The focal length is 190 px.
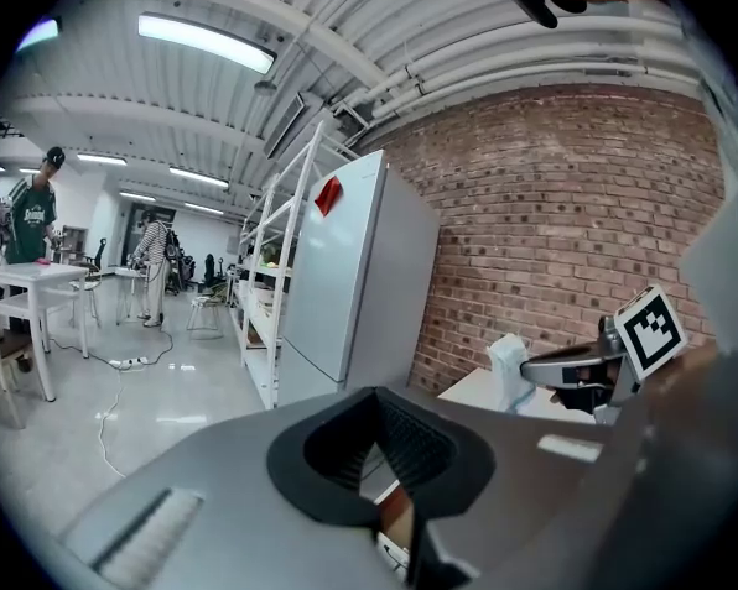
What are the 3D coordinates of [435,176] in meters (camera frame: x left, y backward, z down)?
(-0.435, -1.075, -0.792)

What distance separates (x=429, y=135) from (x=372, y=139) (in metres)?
0.769

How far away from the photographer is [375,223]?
0.609 meters

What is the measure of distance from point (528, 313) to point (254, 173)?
14.401 ft

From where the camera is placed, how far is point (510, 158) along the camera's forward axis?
0.731m

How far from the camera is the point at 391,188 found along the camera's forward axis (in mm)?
637

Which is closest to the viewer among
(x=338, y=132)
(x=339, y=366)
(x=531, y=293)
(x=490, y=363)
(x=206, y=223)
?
(x=339, y=366)

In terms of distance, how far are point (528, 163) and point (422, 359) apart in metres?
1.233

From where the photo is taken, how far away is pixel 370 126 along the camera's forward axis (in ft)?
4.517

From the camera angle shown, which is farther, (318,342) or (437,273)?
(437,273)

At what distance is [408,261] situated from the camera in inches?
30.81

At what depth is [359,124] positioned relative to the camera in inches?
56.27

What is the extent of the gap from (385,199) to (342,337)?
50.1cm

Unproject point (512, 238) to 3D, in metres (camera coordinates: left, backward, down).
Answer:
(-0.686, -0.742, -0.277)

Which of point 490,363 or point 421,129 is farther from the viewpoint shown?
point 421,129

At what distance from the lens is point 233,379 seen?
1.361m

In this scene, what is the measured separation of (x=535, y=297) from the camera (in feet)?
2.142

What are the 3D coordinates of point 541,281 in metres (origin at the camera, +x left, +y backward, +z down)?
(-0.756, -0.638, -0.062)

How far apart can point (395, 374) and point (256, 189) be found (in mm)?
4624

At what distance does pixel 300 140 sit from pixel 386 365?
7.920 feet

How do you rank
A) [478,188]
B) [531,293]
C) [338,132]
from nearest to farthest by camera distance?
[531,293], [478,188], [338,132]

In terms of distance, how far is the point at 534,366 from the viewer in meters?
0.173

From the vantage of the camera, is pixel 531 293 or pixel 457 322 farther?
pixel 457 322
